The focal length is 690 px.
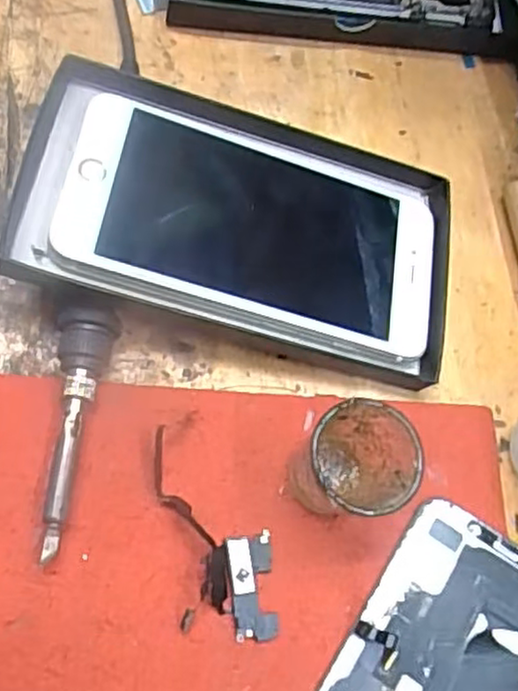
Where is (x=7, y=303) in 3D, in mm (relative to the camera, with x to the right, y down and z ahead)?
(-100, -17, 268)

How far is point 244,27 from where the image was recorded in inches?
12.75

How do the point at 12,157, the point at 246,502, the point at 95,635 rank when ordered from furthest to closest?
the point at 12,157, the point at 246,502, the point at 95,635

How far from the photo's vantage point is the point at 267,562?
0.251 metres

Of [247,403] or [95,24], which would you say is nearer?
[247,403]

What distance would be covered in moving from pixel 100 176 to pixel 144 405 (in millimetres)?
89

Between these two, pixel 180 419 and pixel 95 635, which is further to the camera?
pixel 180 419

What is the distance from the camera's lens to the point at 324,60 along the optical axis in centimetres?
33.2

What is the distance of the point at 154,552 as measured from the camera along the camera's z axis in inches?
9.71

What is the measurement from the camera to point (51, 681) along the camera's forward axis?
22.6cm

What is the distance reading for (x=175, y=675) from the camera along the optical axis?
23.6 cm

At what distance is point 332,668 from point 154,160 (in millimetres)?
196

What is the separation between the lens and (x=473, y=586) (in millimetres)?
259

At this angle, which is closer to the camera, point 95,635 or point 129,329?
point 95,635

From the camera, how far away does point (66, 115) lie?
0.267m

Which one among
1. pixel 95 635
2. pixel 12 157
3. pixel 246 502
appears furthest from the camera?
pixel 12 157

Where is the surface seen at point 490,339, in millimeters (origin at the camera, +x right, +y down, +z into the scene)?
(99, -3, 304)

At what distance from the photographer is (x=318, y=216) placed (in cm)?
29.0

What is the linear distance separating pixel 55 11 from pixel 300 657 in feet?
0.963

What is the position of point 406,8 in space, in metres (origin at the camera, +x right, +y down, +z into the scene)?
(0.070, -0.161, 0.329)

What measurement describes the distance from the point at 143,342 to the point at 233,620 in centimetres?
10.8

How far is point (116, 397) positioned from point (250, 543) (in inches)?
2.88

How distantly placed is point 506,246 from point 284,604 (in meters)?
0.185
